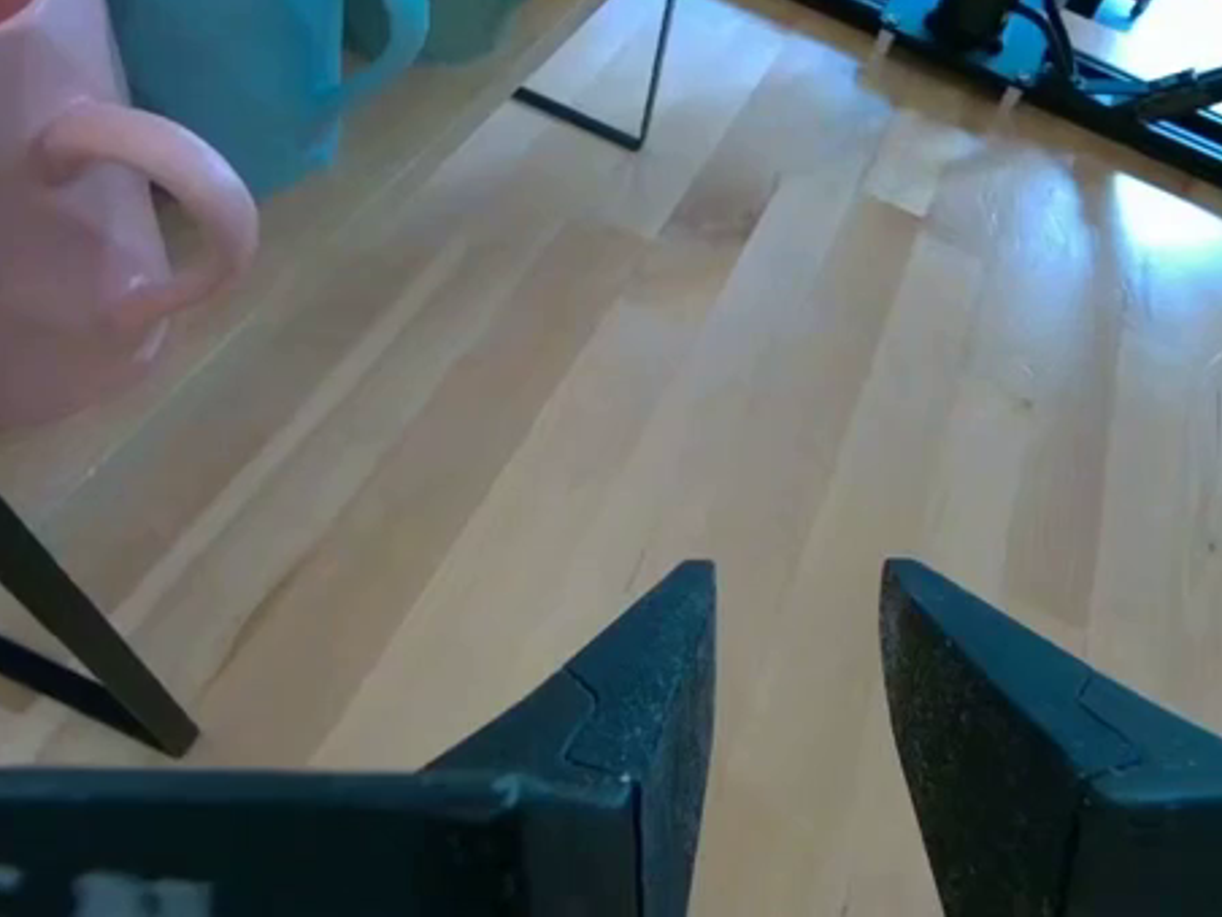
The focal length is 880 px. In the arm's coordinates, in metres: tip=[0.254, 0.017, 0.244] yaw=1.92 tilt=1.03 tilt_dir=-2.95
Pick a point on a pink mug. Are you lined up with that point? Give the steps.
Pink mug: pixel (12, 285)
Where the gripper would land, going straight down: below the picture
Gap right in the picture: about -0.140 m
Gap up in the picture: about 0.078 m
Picture right, in the arm's axes = (cos(yaw), sin(yaw)) = (cos(1.92), sin(1.92)) = (-0.342, 0.940)
Picture up, in the arm's axes = (-sin(yaw), cos(yaw)) = (-0.940, -0.342)
Move = gap right * picture right + gap up * picture up = -0.140 * (-0.342, 0.940) + 0.078 * (-0.940, -0.342) = (-0.025, -0.158) m
New position = tip + move = (0.254, 0.017) + (-0.025, -0.158) = (0.229, -0.141) m
Length of the move = sqrt((-0.025)^2 + (-0.158)^2) = 0.160 m
Lined up (within 0.02 m)? 0.160 >= 0.02, so no
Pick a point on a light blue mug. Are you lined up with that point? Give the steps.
Light blue mug: pixel (228, 9)
Where the gripper would land, going straight down: below the picture
Gap right in the picture: about -0.125 m
Gap up in the picture: about 0.163 m
Picture right, in the arm's axes = (cos(yaw), sin(yaw)) = (cos(1.92), sin(1.92)) = (-0.342, 0.940)
Picture up, in the arm's axes = (-sin(yaw), cos(yaw)) = (-0.940, -0.342)
Move = gap right * picture right + gap up * picture up = -0.125 * (-0.342, 0.940) + 0.163 * (-0.940, -0.342) = (-0.110, -0.173) m
New position = tip + move = (0.254, 0.017) + (-0.110, -0.173) = (0.144, -0.156) m
Length of the move = sqrt((-0.110)^2 + (-0.173)^2) = 0.205 m
Lined up (within 0.02 m)? 0.205 >= 0.02, so no
